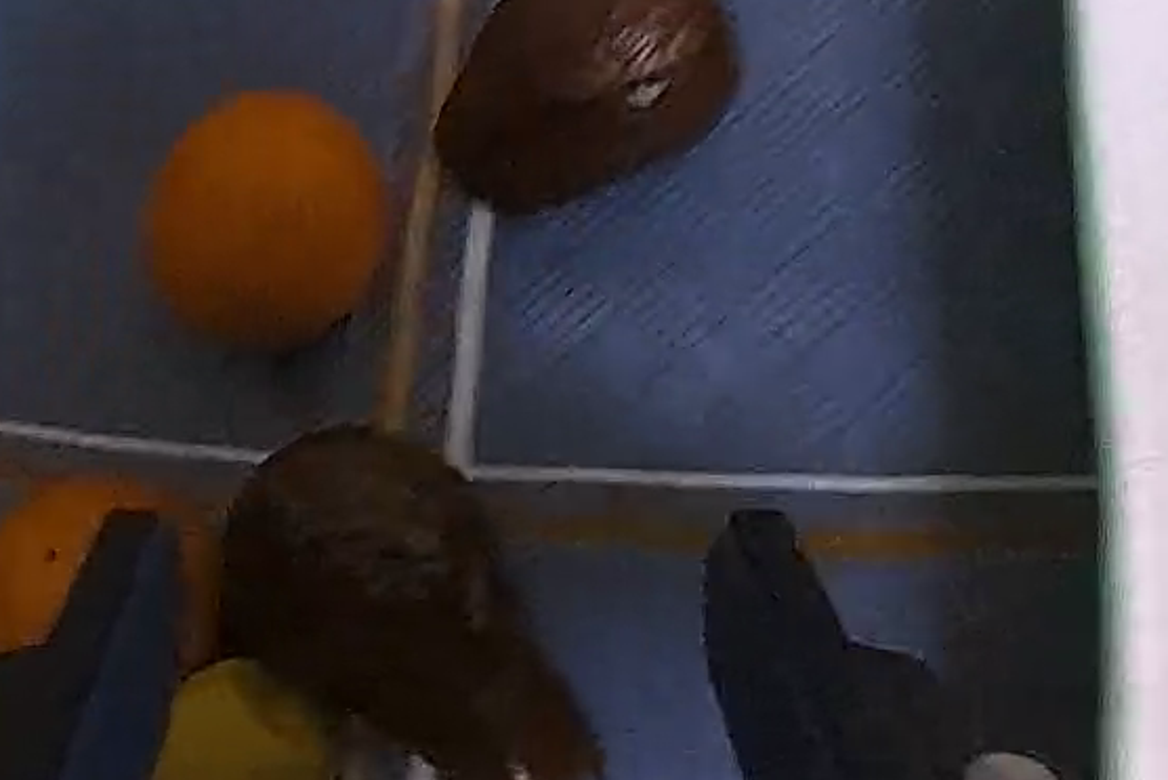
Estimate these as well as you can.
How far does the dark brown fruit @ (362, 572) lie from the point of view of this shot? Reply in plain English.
The depth of the dark brown fruit @ (362, 572) is 14.1 centimetres.
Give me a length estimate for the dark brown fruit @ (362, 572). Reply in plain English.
End to end, the dark brown fruit @ (362, 572) spans about 4.9 centimetres.
